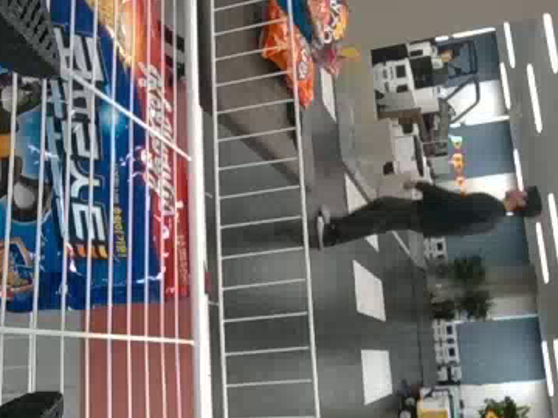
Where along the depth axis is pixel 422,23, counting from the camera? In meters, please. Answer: Somewhere near 2.264 m.
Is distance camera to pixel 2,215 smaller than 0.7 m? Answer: yes
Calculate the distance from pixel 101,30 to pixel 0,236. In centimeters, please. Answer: 17.3 cm or so.
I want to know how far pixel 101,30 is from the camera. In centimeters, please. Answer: I'd say 48.0 cm.
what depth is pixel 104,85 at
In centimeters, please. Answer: The depth is 47.8 cm.
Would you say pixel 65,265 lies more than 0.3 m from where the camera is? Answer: yes
